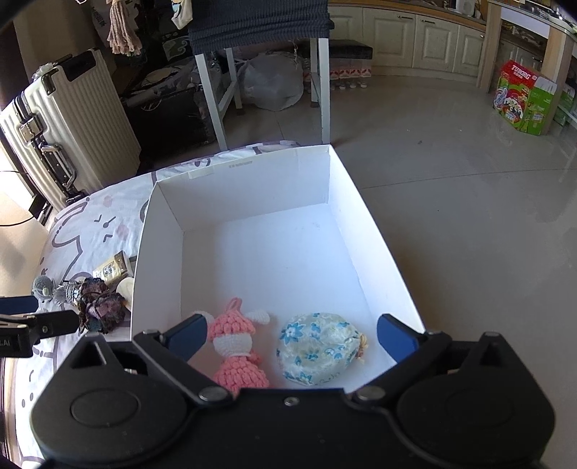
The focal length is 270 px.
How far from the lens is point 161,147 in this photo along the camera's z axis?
2.804 feet

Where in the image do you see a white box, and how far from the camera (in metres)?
(158, 231), 0.328 metres

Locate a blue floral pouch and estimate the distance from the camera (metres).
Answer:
(319,348), 0.284 metres

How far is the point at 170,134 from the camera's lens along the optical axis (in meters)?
0.828

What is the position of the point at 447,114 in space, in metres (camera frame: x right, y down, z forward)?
(0.720, -0.638, 0.992)

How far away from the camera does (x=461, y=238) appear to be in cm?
58.6

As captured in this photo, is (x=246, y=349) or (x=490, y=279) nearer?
(x=246, y=349)

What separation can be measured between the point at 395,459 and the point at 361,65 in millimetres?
1390

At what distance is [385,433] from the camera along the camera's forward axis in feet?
0.140

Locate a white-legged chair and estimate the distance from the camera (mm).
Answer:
[324, 87], 653 mm

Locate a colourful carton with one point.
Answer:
(522, 97)

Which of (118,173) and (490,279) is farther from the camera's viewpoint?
(118,173)

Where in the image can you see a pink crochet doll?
[236, 342]

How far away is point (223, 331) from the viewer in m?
0.279

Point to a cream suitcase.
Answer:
(68, 126)

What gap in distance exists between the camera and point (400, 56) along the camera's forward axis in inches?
46.74

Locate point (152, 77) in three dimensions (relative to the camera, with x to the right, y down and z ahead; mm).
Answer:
(-605, -740, 857)

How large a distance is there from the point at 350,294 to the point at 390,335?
24.1 centimetres

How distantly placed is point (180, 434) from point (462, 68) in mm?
2092

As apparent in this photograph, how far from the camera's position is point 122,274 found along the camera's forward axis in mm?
365

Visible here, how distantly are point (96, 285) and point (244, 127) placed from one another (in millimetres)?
836

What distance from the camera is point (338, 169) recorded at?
0.347 m
